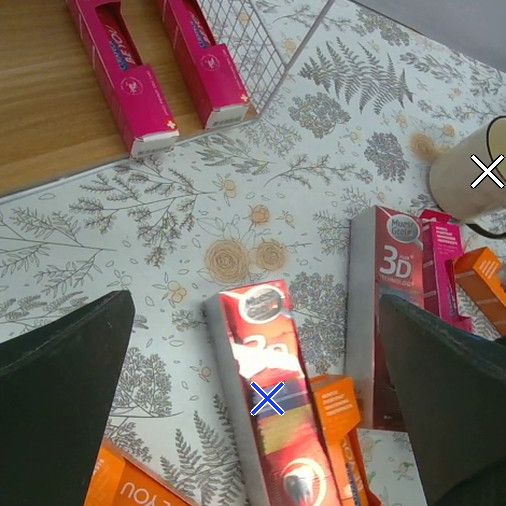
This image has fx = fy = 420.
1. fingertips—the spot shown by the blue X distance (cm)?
17.5
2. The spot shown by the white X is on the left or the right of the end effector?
right
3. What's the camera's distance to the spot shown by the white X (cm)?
40.8
